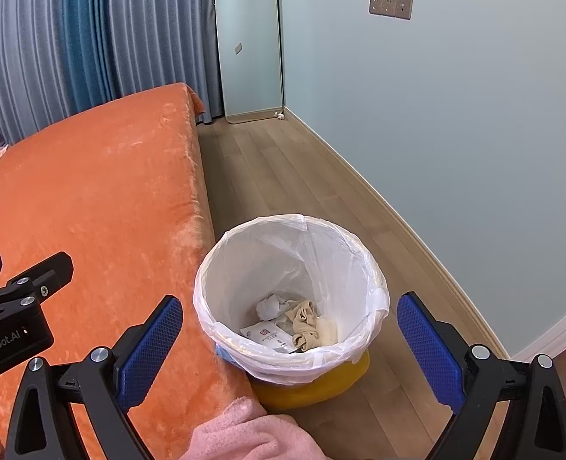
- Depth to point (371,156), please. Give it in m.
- Approx. 1.171 metres.
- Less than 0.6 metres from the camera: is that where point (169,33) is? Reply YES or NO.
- NO.
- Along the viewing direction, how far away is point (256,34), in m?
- Approx. 1.624 metres.
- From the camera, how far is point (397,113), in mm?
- Approx. 912 millimetres.
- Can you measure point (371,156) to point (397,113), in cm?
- Approx. 28.5 centimetres.
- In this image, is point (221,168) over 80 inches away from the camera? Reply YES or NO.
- NO.
